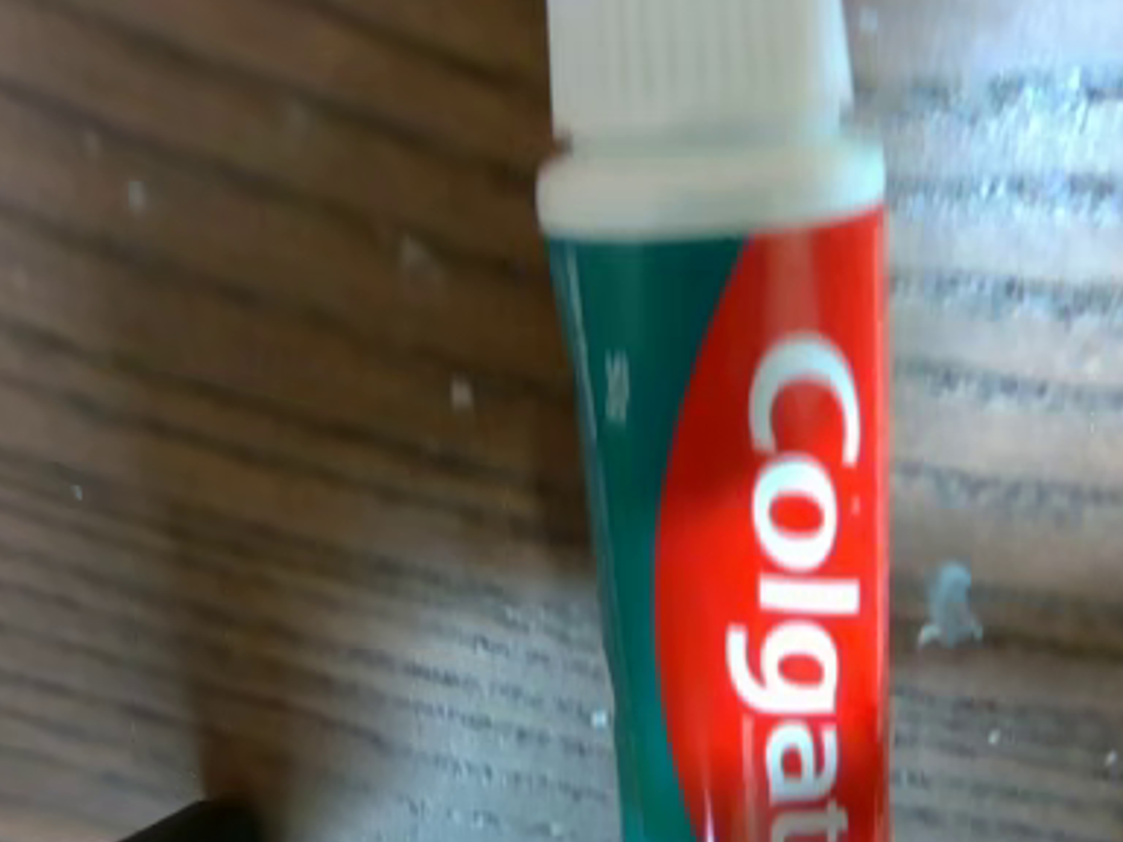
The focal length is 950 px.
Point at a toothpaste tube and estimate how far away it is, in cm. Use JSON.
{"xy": [712, 188], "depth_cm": 5.2}
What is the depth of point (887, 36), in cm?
6.8
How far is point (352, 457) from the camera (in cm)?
8.0
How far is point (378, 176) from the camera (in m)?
0.072
